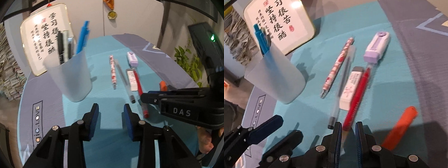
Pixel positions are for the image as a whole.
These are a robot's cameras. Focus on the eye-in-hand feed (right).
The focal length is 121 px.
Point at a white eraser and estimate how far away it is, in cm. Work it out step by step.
Pixel: (351, 87)
Edge pixels: (342, 109), (356, 71)
Apparent span = √((356 - 342)² + (109 - 71)²) = 40 px
Actual span ≈ 5.6 cm
Distance from the camera = focal length · actual span / apparent span = 121 · 5.6 / 40 = 16.9 cm
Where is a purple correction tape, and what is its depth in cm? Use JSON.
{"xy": [376, 47], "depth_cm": 16.5}
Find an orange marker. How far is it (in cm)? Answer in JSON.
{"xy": [401, 127], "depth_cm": 11.1}
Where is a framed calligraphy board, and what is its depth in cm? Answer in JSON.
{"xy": [280, 19], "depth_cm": 24.8}
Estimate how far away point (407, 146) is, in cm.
10.7
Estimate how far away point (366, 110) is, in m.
0.144
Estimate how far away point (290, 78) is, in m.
0.176
